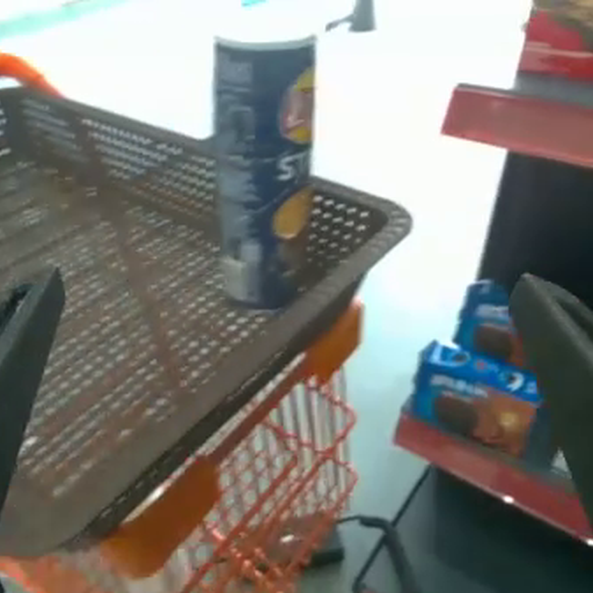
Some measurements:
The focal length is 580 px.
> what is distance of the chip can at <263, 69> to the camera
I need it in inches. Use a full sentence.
The distance from the camera to the chip can at <263, 69> is 13.2 inches.
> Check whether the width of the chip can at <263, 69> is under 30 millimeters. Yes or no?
no
